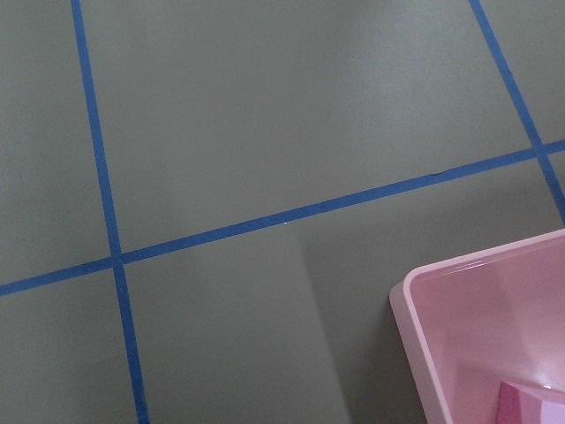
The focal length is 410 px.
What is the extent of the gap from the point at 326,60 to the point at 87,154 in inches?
9.96

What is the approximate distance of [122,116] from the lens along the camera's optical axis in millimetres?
408

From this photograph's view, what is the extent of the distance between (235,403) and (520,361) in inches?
9.56

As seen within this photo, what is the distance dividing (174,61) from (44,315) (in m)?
0.274

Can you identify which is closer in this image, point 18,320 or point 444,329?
point 444,329

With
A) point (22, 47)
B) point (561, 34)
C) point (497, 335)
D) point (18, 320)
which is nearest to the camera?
point (497, 335)

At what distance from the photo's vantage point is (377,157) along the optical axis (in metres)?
0.386

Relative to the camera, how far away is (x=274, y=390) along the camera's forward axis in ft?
1.155

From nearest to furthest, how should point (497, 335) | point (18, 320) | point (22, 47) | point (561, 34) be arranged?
point (497, 335) < point (18, 320) < point (561, 34) < point (22, 47)

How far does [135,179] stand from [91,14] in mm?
193

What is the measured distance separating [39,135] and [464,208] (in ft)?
1.370

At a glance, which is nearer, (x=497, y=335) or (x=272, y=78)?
(x=497, y=335)

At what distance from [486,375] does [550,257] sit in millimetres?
117

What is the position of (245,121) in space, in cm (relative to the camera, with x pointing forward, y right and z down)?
(40.0, -3.6, -9.0)

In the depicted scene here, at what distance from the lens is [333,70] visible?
0.405 meters

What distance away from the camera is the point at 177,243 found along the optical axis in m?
0.381

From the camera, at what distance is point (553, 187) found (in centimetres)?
37.2

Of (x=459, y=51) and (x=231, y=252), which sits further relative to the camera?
(x=459, y=51)

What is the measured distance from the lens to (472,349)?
0.345 meters

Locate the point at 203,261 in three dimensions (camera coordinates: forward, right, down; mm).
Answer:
(377, -73, 43)

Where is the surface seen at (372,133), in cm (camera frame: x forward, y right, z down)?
(39.1, 8.5, -7.6)

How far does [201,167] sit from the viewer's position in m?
0.394

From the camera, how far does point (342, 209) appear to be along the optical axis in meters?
0.378
